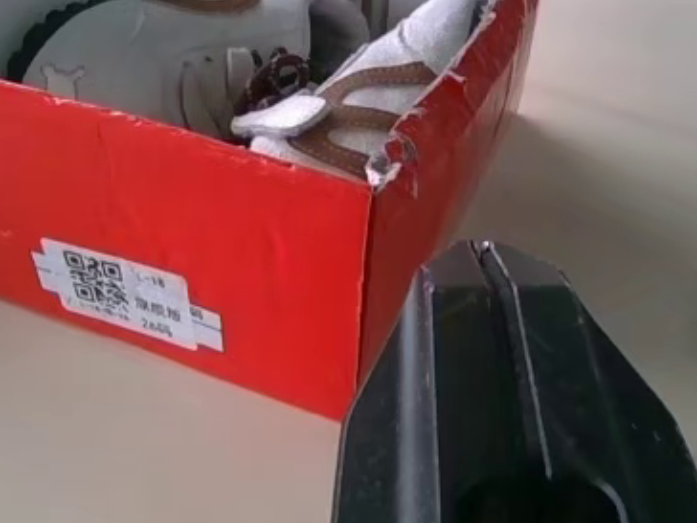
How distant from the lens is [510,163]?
1.005ft

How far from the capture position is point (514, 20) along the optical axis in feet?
0.83

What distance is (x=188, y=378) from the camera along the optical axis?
0.714 ft

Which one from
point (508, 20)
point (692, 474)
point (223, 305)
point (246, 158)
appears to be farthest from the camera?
point (508, 20)

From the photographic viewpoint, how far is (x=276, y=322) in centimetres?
19.4

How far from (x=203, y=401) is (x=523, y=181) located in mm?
155

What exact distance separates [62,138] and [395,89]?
99 millimetres

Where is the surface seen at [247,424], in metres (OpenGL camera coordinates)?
(-0.026, -0.043, -0.207)

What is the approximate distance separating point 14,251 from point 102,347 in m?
0.04

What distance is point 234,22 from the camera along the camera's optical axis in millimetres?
267

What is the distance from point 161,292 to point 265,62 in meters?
0.10

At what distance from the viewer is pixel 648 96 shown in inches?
14.01

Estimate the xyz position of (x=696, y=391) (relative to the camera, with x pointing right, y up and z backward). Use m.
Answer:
(0.105, -0.040, -0.222)

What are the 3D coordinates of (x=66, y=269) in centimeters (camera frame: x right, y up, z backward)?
(-7.7, -0.2, -21.5)

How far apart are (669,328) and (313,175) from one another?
5.65 inches

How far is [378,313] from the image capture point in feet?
0.62

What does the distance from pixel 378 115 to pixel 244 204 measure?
2.56 inches

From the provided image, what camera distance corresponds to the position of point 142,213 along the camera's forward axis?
0.620 feet

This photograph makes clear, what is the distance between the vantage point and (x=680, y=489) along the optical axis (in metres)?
0.06

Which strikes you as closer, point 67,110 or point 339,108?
point 67,110

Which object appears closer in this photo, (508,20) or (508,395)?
(508,395)

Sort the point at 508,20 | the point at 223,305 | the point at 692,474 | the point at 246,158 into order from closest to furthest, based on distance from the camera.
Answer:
the point at 692,474, the point at 246,158, the point at 223,305, the point at 508,20

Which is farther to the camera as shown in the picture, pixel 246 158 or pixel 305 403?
pixel 305 403
